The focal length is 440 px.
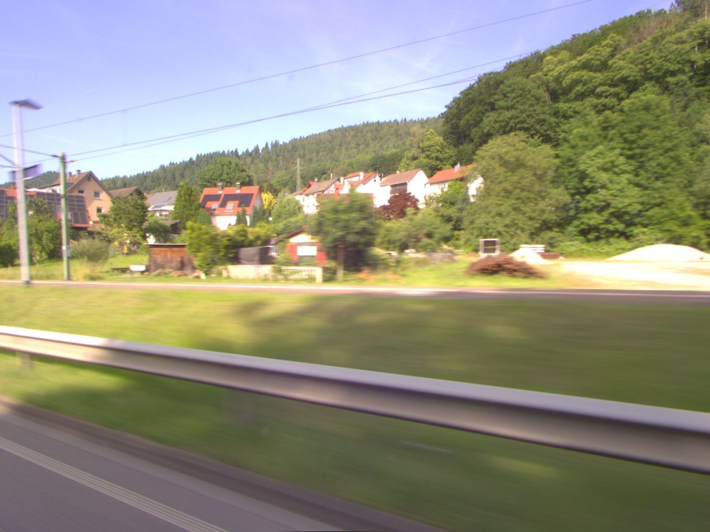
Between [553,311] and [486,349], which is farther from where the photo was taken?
[553,311]

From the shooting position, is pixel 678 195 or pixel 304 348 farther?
pixel 678 195

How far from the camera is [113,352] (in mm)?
4665

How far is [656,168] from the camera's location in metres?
57.1

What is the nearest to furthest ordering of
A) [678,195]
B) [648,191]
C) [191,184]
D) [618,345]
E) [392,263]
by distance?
[618,345] → [392,263] → [678,195] → [648,191] → [191,184]

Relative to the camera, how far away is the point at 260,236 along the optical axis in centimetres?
3786

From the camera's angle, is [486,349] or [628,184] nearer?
[486,349]

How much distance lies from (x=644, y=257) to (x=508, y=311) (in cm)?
4970

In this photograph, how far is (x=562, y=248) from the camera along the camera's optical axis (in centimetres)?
5905

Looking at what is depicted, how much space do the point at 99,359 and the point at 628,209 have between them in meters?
64.5

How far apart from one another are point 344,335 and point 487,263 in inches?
766

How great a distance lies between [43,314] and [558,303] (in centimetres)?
879

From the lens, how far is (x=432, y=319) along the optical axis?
5.82 metres

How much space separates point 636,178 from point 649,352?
63.9m

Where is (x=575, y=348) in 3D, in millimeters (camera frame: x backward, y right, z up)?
(-4901, 2406, -867)

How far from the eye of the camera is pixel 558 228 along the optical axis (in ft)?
228

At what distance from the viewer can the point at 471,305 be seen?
606 cm

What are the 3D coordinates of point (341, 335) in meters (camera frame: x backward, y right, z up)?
(-5.87, -0.18, -0.90)

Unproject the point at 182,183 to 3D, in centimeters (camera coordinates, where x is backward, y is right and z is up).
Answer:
(-7301, -2955, 1350)

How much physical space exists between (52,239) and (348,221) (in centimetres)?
4086

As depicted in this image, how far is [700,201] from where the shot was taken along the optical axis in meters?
52.3

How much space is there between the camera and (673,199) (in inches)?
2127

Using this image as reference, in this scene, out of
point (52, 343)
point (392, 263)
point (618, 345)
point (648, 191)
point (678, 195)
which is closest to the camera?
point (618, 345)
